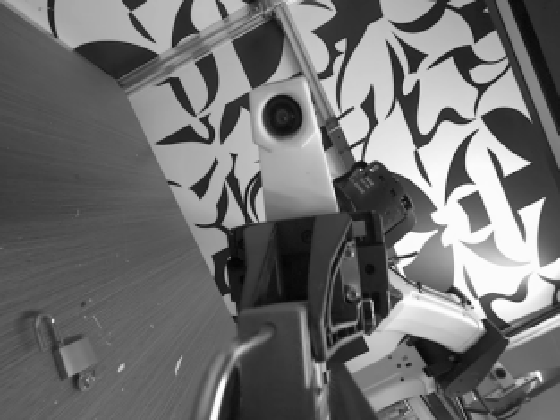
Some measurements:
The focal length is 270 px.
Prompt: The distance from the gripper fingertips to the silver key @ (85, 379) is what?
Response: 27.3 cm

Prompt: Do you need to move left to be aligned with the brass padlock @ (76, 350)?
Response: yes

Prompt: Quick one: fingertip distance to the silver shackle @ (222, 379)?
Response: 3.4 cm

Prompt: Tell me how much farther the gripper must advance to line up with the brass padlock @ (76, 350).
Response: 12.3 cm

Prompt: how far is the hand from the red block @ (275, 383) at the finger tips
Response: 1.9 cm

